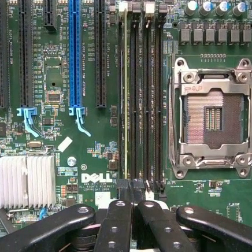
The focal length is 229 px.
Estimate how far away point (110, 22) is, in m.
0.191
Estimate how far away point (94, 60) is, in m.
0.192
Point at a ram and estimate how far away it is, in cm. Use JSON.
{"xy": [126, 89], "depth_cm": 17.4}
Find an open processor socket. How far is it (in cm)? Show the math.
Position in the image: (214, 117)
Endpoints: (211, 70), (213, 167)
Size in the image = √((213 − 211)² + (167 − 70)²) = 97 px
Physical size ≈ 8.3 cm
Depth = focal length × physical size ÷ size in the image = 229 × 8.3 ÷ 97 = 19.6 cm
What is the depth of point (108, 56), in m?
0.193
